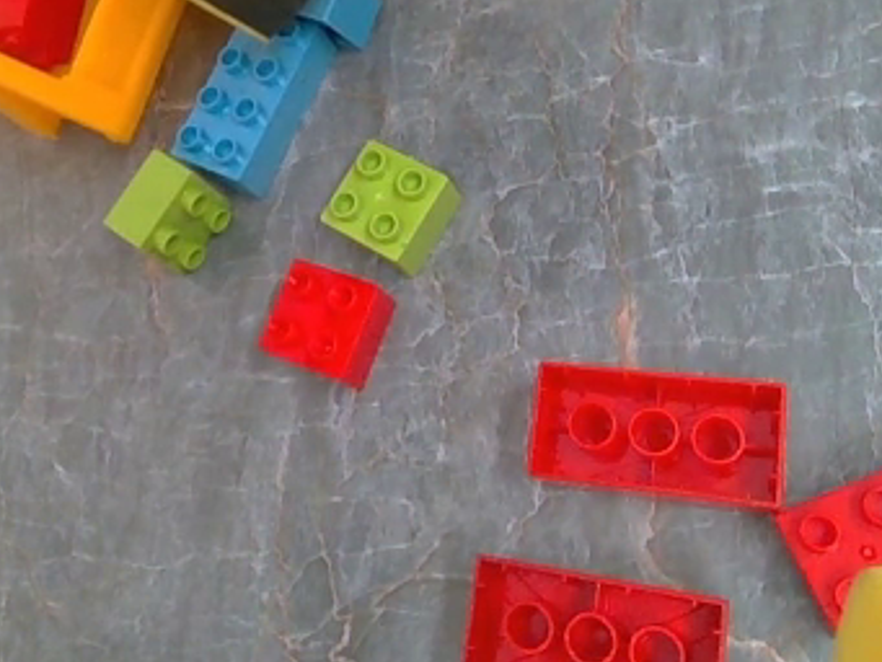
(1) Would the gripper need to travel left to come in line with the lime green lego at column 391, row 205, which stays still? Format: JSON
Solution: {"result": false}
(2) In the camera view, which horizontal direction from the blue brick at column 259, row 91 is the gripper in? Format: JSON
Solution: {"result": "right"}
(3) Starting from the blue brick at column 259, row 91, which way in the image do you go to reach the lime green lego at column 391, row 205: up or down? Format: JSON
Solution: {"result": "down"}
